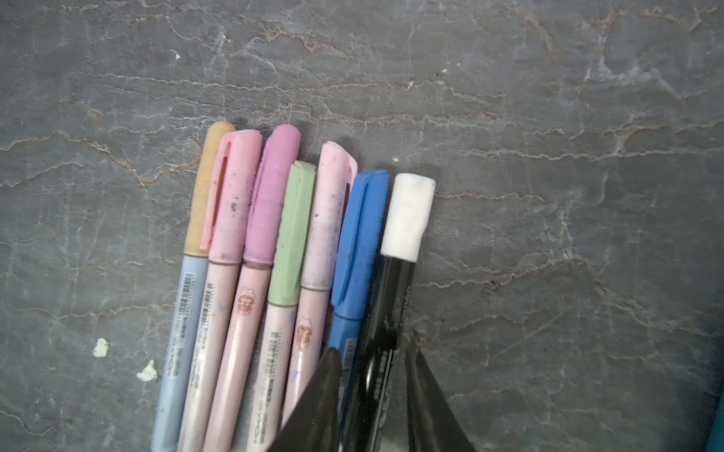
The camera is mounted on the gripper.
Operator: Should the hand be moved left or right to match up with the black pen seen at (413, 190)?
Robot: right
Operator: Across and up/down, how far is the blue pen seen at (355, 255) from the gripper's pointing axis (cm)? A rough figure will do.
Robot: left by 1 centimeter, then up by 3 centimeters
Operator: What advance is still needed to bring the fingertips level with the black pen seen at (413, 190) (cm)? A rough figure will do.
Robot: about 3 centimeters
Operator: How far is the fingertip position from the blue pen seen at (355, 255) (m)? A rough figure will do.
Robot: about 0.04 meters
